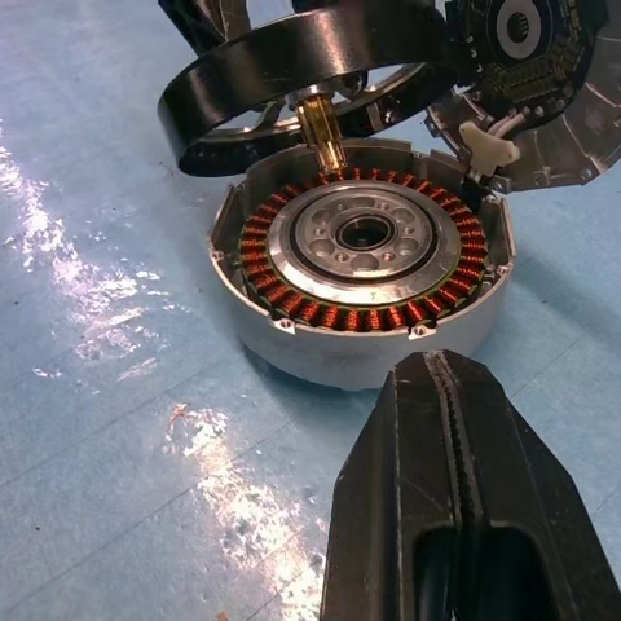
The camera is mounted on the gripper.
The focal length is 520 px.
### If you flipped this picture across its vertical axis, on which side of the short brass-coloured shaft would the lid be: right or left?
[a] right
[b] left
b

### To keep the lid in the shot while discarding one half, right or left, which half goes?
[a] right
[b] left
b

